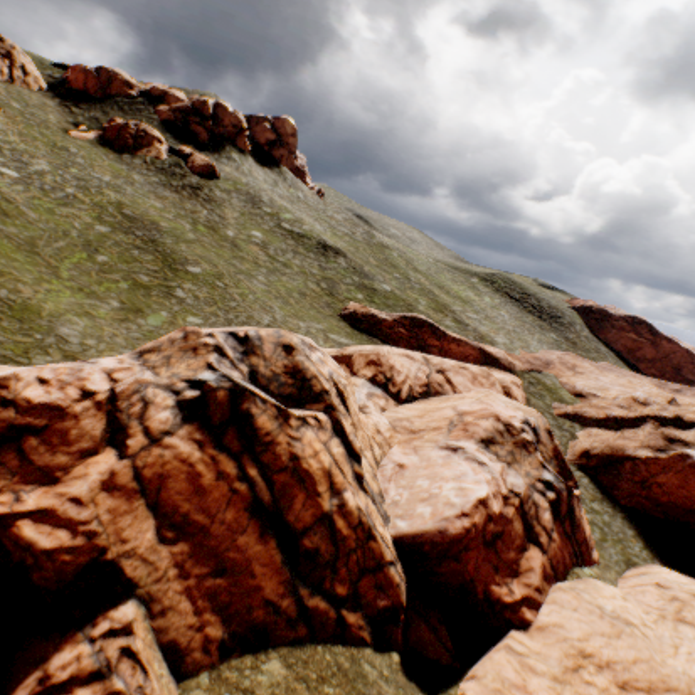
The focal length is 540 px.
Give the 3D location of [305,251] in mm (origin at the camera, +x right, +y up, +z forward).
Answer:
(-4229, 10115, 55466)

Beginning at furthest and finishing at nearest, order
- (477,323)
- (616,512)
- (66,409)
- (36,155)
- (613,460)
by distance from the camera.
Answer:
1. (477,323)
2. (36,155)
3. (613,460)
4. (616,512)
5. (66,409)

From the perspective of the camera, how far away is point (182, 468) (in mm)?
18328

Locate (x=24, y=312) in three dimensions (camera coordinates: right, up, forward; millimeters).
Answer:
(-15685, 1873, 27413)

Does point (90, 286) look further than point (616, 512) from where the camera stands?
No

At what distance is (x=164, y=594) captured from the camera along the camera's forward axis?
16.9m

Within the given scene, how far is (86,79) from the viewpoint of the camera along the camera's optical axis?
63.8m

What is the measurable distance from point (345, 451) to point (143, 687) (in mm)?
10608

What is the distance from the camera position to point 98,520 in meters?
16.5

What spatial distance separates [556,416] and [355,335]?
62.4ft

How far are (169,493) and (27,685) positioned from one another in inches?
212

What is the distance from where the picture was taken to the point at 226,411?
19861mm

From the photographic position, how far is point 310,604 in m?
19.4

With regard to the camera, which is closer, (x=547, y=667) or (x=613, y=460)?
(x=547, y=667)

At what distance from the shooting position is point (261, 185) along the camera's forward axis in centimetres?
6496

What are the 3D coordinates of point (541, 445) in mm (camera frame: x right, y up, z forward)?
(11068, -5438, 30558)

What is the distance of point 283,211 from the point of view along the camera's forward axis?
6145cm

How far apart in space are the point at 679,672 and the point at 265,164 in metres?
65.7

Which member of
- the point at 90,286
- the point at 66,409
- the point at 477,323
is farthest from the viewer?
the point at 477,323

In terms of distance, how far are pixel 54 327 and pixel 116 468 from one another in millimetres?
13374

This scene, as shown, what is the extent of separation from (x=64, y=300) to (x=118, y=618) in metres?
19.5

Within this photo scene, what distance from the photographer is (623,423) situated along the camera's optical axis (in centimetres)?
4666

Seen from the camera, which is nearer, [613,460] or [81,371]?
[81,371]
